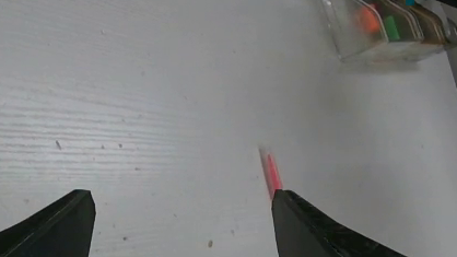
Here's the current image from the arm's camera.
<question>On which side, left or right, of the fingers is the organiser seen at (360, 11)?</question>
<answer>Hmm, right.</answer>
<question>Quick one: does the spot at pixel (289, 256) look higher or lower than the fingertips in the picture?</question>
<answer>In the picture, the spot at pixel (289, 256) appears lower than the fingertips.</answer>
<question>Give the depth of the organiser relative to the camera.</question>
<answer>19.0 inches or so.</answer>
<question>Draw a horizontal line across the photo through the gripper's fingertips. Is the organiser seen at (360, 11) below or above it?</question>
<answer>In the photo, the organiser seen at (360, 11) is above the gripper's fingertips.</answer>
